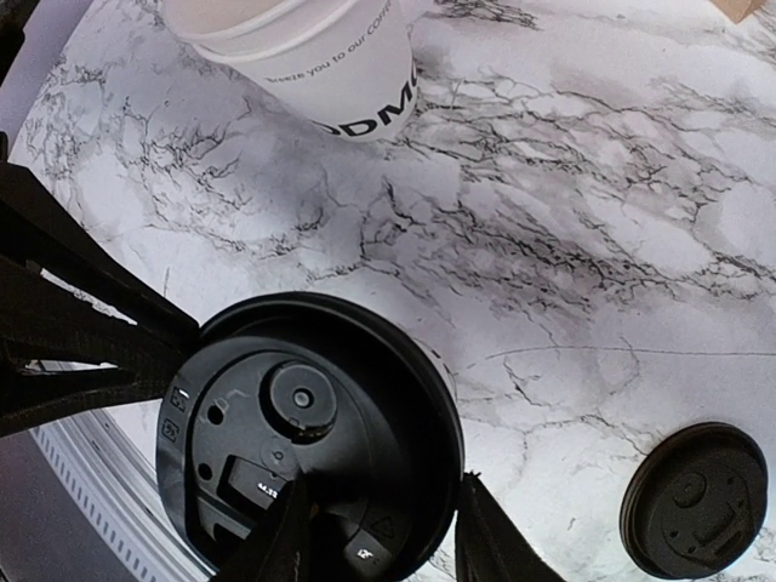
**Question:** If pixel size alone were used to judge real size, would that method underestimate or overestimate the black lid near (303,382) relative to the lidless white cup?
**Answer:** overestimate

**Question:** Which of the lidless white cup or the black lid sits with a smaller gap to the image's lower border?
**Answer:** the black lid

